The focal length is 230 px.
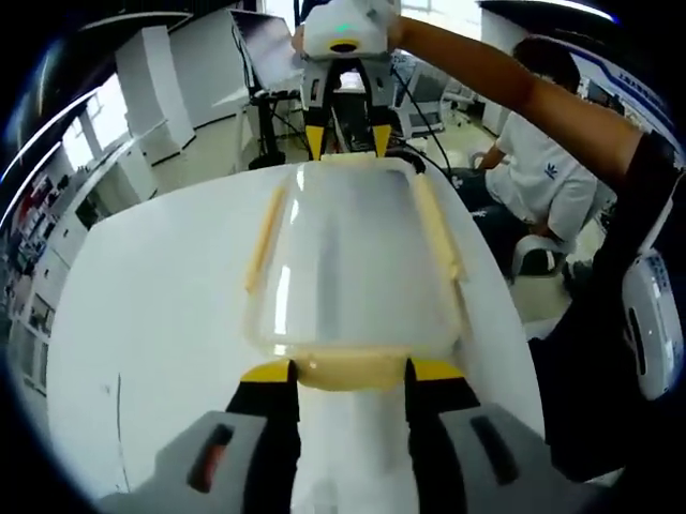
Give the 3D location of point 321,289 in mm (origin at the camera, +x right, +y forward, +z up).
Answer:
(-19, 154, -23)

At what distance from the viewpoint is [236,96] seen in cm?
136.9

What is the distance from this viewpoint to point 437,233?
17.0cm

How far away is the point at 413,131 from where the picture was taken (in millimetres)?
1330

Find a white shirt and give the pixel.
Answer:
(553, 182)

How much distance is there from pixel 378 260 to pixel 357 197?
71mm

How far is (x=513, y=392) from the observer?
0.165 meters

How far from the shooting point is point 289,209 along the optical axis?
19.5 centimetres

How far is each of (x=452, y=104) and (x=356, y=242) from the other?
3935mm

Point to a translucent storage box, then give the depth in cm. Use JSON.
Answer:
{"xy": [348, 257], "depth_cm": 16.8}

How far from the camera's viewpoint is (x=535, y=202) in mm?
575

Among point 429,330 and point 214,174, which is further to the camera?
point 214,174

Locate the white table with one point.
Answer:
(139, 353)

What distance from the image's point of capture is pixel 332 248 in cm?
17.3

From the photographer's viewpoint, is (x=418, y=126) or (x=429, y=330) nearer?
(x=429, y=330)

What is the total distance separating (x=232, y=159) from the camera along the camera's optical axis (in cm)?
211.9

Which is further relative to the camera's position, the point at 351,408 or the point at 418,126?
the point at 418,126

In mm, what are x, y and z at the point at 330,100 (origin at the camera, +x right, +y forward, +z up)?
(-20, 208, 174)

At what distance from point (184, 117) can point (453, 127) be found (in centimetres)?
433.7

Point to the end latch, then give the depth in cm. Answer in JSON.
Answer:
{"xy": [348, 366], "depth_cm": 10.6}

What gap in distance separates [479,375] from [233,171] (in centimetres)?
236.9
